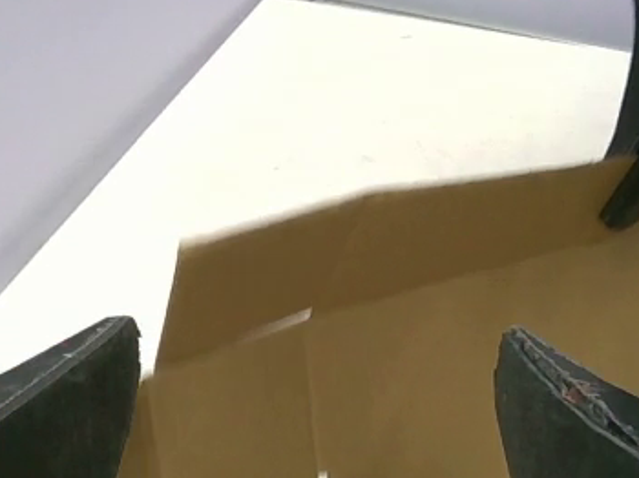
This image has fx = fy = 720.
* **the plain brown cardboard paper box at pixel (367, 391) depth along approach from fingertips:** 4.5 cm
* **the plain brown cardboard paper box L/R of the jaws:** right
